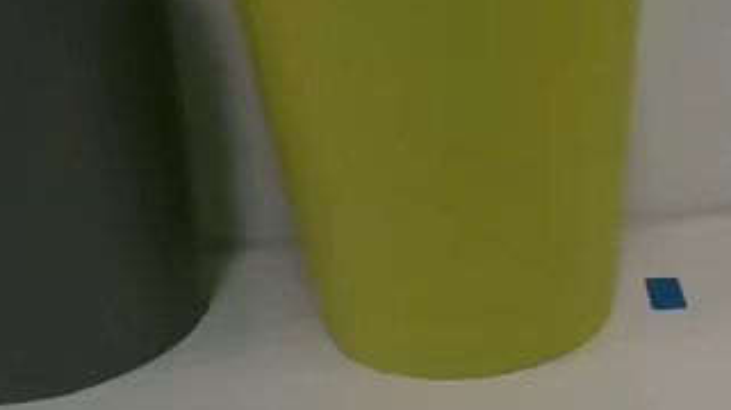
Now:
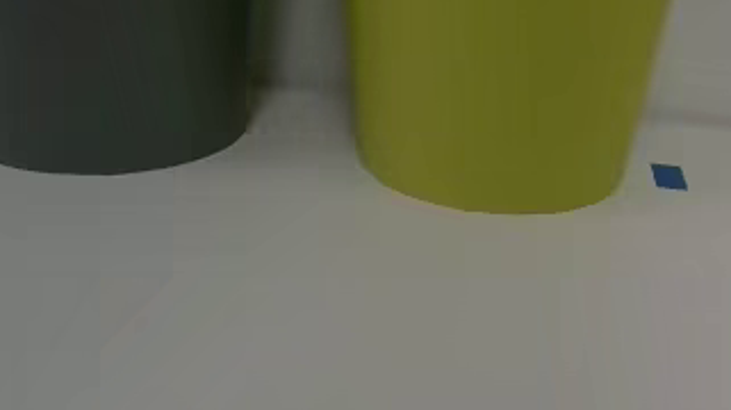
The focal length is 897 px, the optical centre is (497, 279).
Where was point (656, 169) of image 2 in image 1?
[652, 285]
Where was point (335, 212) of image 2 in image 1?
[299, 404]
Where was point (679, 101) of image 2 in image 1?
[670, 195]
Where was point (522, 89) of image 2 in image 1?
[479, 246]
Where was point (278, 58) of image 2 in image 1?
[240, 216]
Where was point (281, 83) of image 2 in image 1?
[247, 241]
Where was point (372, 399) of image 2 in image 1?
out of view
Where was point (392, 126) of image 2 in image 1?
[350, 298]
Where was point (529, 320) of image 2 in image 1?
out of view
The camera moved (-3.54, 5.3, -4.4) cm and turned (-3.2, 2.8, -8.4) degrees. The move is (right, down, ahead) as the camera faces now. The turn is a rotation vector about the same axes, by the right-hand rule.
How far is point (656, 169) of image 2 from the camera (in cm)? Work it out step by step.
Match in image 1: (652, 285)
Lens distortion: small
Corrected for the turn = (652, 285) rotated by (3.2, -2.8, 8.4) degrees = (609, 254)
Shift in y = 254 - 169 = 85 px
Pixels from centre = 254 - 279 = -25 px
Depth = (focal length * move down - pixels from centre * move ahead) / shift = (897 * 5.3 - (-25) * (-4.4)) / 85 = (4754.1 - 110) / 85 = 4644.1 / 85 = 54.6 cm
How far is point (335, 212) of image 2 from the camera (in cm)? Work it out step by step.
Match in image 1: (299, 404)
Lens distortion: small
Corrected for the turn = (299, 404) rotated by (3.2, -2.8, 8.4) degrees = (241, 321)
Shift in y = 321 - 212 = 109 px
Pixels from centre = 321 - 279 = 42 px
Depth = (focal length * move down - pixels from centre * move ahead) / shift = (897 * 5.3 - 42 * (-4.4)) / 109 = (4754.1 - (-184.8)) / 109 = 4938.9 / 109 = 45.3 cm
